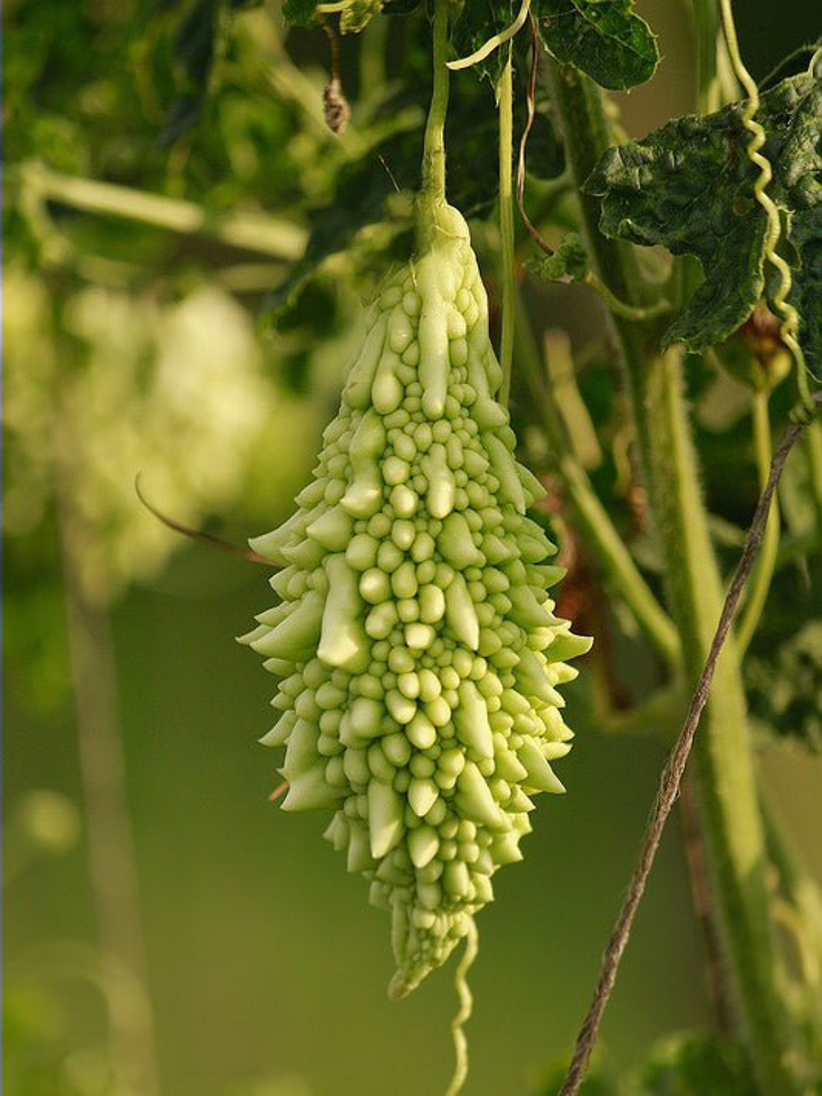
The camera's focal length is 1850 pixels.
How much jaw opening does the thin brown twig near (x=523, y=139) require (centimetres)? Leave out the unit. 0.1
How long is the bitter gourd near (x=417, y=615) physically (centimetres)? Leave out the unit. 13.5
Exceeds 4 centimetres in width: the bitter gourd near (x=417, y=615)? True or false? True
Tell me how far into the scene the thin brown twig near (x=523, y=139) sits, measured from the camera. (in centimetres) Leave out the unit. 33.4
